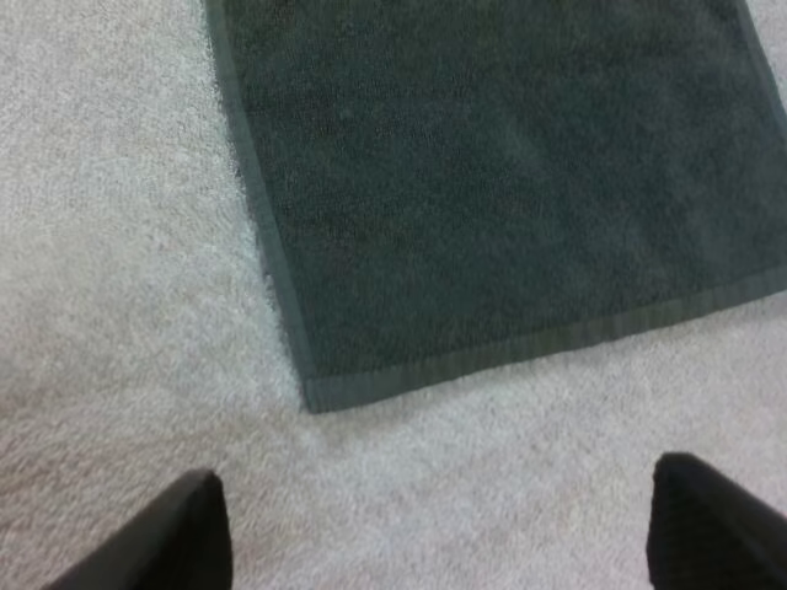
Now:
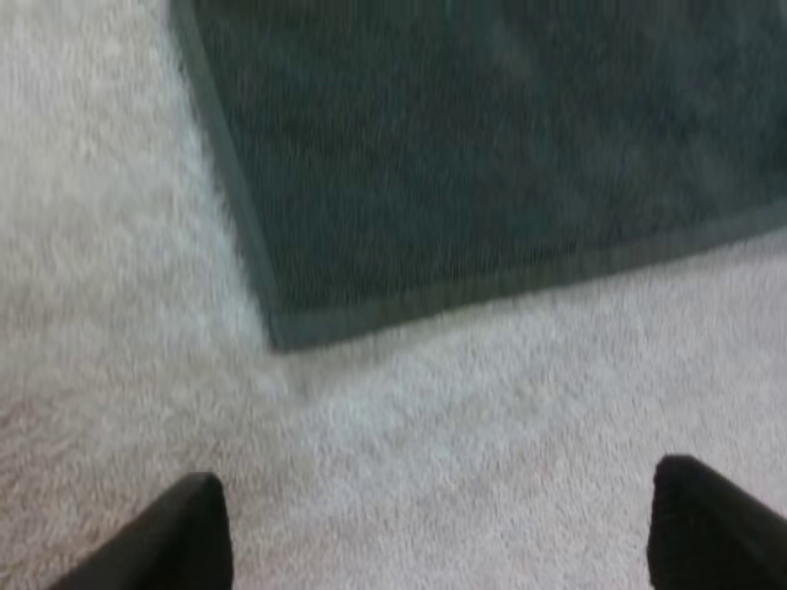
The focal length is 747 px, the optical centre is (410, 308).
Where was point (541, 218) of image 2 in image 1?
[551, 290]
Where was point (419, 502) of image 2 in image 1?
[444, 548]
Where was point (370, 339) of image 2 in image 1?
[400, 400]
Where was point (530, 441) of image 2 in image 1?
[546, 493]
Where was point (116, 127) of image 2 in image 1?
[184, 223]
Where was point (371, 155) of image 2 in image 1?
[399, 239]
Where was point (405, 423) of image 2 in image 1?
[430, 475]
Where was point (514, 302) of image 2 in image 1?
[530, 366]
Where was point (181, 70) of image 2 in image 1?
[239, 175]
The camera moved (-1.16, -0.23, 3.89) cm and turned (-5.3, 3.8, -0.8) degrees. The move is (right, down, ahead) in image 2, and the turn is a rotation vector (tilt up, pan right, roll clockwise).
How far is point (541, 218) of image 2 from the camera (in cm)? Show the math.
Match in image 1: (551, 290)
Lens distortion: small
Without the rotation = (551, 290) rotated by (5.3, -3.8, 0.8) degrees = (502, 223)
Parallax in x = 502 − 541 = -39 px
Pixels from centre = 502 − 410 = 92 px
Depth = (focal length × move right − pixels from centre × move ahead) / parallax = (747 × (-1.16) − 92 × 3.89) / (-39) = (-866.52 − 357.88) / (-39) = -1224.4 / (-39) = 31.4 cm
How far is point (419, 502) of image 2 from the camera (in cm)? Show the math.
Match in image 1: (444, 548)
Lens distortion: small
Without the rotation = (444, 548) rotated by (5.3, -3.8, 0.8) degrees = (391, 474)
Parallax in x = 391 − 419 = -28 px
Pixels from centre = 391 − 410 = -19 px
Depth = (focal length × move right − pixels from centre × move ahead) / parallax = (747 × (-1.16) − (-19) × 3.89) / (-28) = (-866.52 − (-73.91)) / (-28) = -792.61 / (-28) = 28.3 cm
